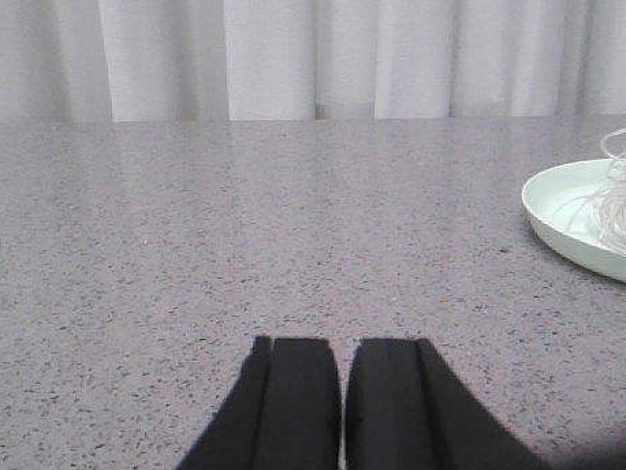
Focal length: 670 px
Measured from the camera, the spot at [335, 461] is 8.5 centimeters away.
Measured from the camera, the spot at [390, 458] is 8.5 centimeters away.
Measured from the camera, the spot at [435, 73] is 68.8 centimeters away.
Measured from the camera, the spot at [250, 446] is 8.3 centimeters away.
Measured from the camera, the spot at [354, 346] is 29.3 centimeters away.
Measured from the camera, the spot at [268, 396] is 9.5 centimeters away.
